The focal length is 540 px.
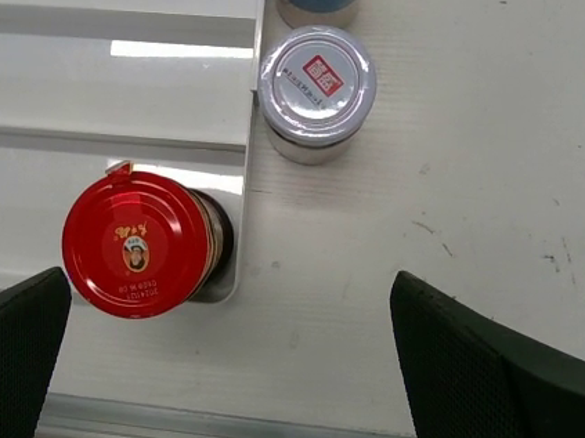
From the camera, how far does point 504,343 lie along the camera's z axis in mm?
97

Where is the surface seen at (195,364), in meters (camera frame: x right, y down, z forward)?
(-0.067, 0.101, 0.371)

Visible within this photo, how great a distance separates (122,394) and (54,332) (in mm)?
260

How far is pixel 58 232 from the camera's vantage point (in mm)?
369

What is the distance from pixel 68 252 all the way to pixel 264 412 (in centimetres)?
19.8

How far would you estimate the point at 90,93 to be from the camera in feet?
1.22

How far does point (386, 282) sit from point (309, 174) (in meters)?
0.09

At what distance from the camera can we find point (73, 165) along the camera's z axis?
370 millimetres

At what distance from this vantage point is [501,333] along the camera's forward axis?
0.337 ft

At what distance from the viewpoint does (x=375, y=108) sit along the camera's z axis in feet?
1.23

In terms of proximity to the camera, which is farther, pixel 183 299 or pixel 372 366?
pixel 372 366

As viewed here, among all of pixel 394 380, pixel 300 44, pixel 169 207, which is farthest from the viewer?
pixel 394 380

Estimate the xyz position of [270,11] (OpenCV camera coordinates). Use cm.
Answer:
(-1.6, -14.4, 37.7)

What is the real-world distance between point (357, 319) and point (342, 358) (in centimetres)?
2.8

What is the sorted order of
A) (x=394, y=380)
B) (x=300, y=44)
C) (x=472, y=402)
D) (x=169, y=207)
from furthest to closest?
(x=394, y=380) → (x=300, y=44) → (x=169, y=207) → (x=472, y=402)

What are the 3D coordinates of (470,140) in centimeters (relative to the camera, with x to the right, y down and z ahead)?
(11.9, -5.3, 37.3)

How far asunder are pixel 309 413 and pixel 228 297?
4.01 inches

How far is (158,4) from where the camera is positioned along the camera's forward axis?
371 millimetres

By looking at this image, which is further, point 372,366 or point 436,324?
point 372,366

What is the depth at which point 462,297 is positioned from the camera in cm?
37.1

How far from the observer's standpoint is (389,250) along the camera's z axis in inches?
14.65

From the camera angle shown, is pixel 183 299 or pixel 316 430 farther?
pixel 316 430

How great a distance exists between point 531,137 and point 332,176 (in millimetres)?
135
